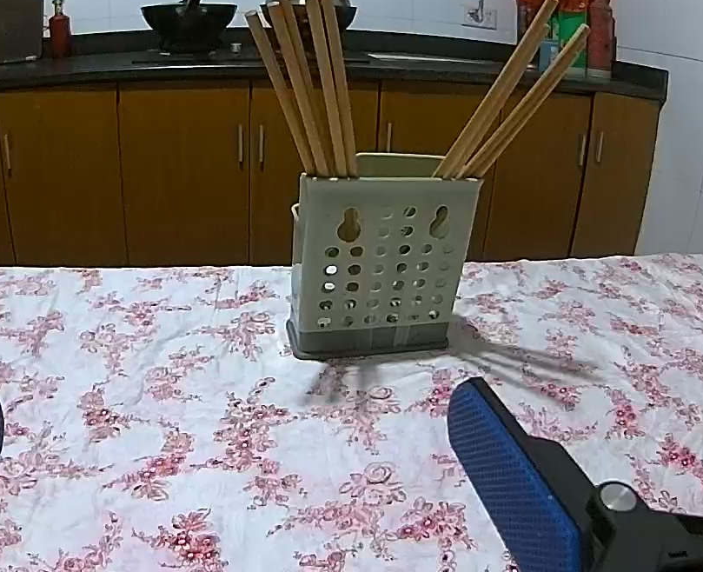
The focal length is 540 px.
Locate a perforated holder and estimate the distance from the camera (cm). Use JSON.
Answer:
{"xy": [382, 256], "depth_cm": 38.9}

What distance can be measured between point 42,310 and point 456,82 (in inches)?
56.66

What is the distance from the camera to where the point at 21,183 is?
1366 millimetres

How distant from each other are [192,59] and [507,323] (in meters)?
1.32

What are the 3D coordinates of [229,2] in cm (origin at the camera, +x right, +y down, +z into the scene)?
(-42.0, -106.8, 178.2)

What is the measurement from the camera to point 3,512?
23.0 centimetres

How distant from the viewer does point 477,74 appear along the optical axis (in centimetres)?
155.3

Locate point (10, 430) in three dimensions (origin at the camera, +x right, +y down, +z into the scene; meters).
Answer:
(-0.212, 0.100, 0.286)

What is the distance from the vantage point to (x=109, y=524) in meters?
0.24

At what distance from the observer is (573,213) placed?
1.87 m

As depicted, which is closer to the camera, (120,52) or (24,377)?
(24,377)

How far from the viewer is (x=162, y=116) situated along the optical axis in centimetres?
139.2

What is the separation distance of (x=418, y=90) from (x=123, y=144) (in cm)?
89.1

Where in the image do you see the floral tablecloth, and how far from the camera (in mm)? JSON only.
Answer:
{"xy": [142, 451], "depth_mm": 299}

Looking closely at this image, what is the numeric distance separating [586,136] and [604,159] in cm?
12.8

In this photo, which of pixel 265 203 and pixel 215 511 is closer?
pixel 215 511

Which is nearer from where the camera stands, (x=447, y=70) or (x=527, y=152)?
(x=447, y=70)

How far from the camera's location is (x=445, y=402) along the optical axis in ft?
1.24

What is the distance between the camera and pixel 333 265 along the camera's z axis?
0.38 metres
